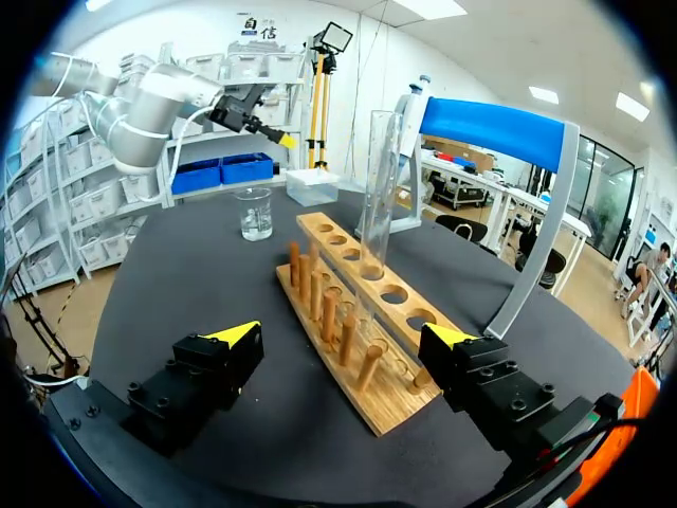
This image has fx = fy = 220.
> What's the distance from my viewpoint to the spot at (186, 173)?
1.27 m
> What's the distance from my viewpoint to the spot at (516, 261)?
1.03 m
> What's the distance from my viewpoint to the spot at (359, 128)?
2.43 m
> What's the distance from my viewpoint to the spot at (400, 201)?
2.23 m
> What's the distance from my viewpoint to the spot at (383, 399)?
0.15 m
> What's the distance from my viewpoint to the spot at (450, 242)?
0.42 m
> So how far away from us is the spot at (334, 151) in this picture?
2.43 m
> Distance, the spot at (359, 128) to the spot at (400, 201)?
1.06 m
